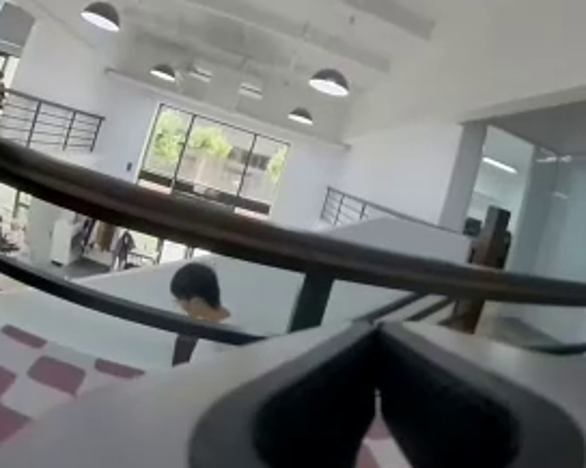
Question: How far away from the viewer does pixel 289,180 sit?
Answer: 219.6 in

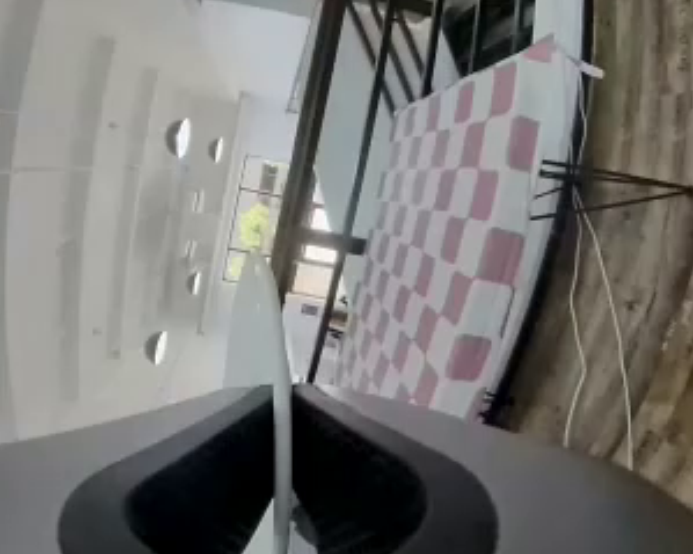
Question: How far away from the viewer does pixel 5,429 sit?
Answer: 119.3 in

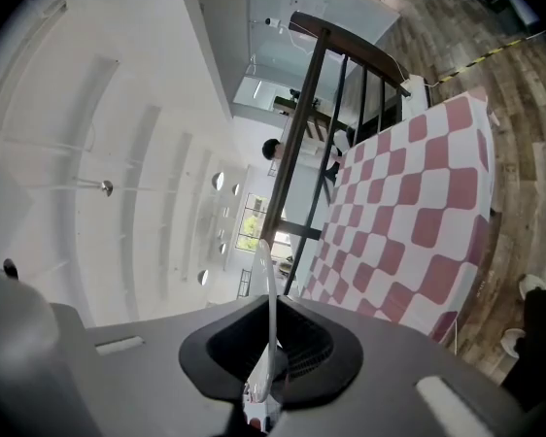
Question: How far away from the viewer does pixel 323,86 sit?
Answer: 121.4 in

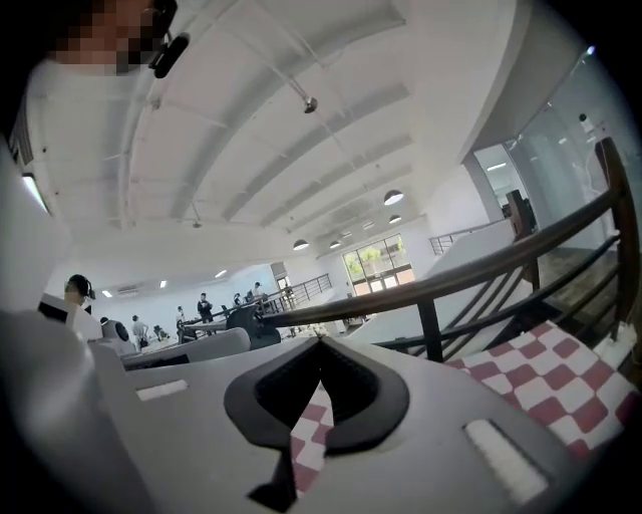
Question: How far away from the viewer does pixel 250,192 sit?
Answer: 137.6 in

